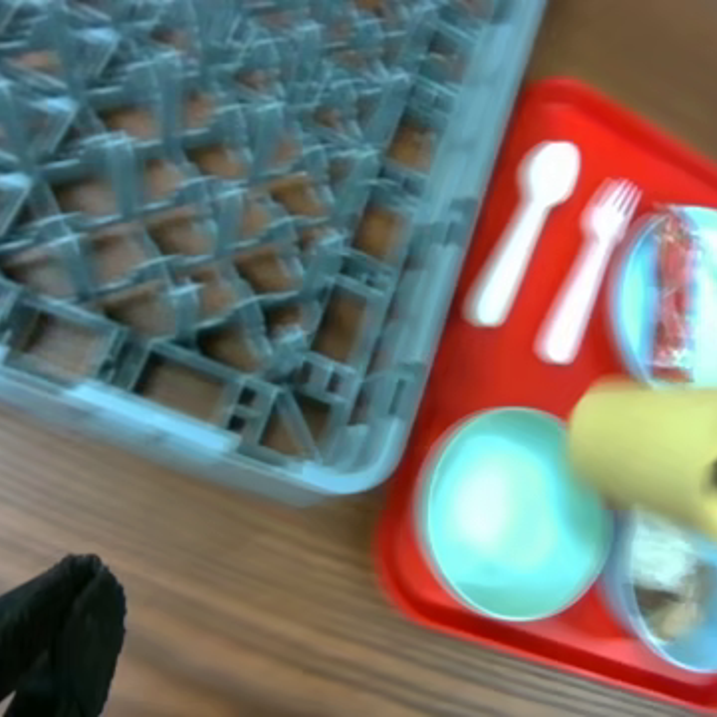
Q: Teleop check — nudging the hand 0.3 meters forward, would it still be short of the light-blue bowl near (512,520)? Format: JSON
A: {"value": false}
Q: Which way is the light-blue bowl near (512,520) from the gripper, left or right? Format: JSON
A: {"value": "right"}
